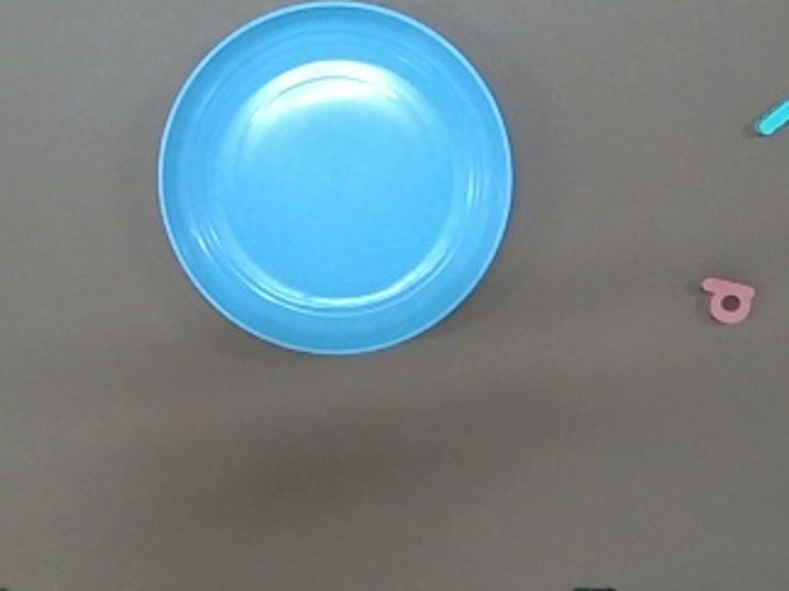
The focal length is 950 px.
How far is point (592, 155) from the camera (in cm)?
55.4
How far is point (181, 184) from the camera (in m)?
0.534
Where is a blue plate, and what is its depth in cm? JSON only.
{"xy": [333, 179], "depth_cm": 54.7}
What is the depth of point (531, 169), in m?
0.554
